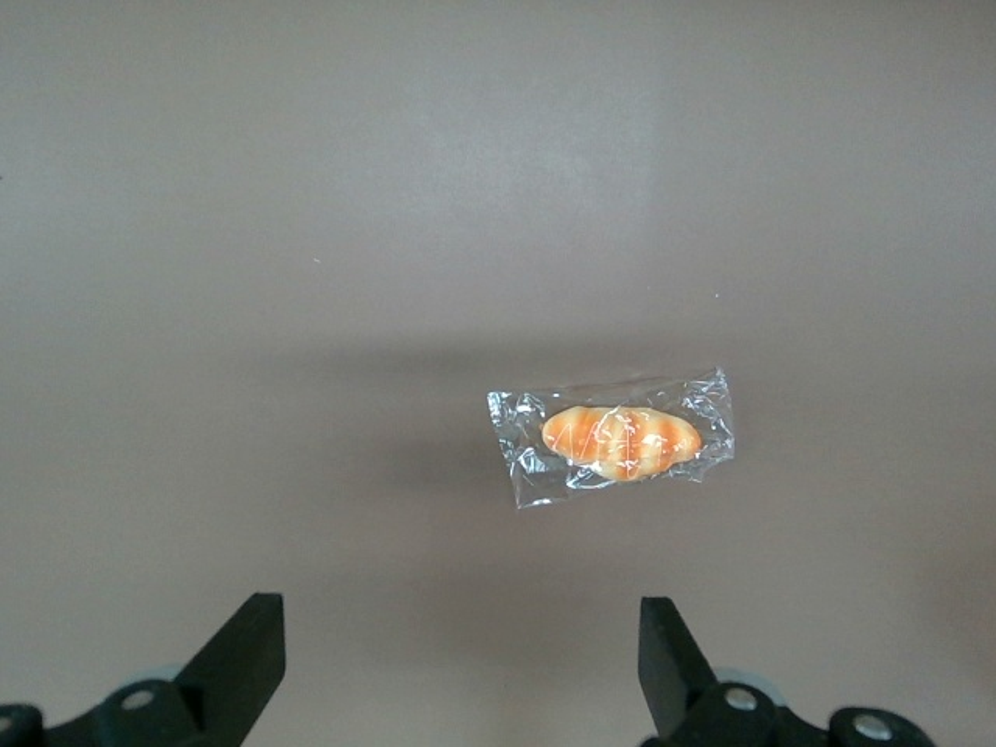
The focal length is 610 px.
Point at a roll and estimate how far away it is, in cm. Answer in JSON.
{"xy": [618, 442], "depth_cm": 49.0}
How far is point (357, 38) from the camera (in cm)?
45.5
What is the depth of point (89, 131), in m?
0.470
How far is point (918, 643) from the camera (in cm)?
57.6
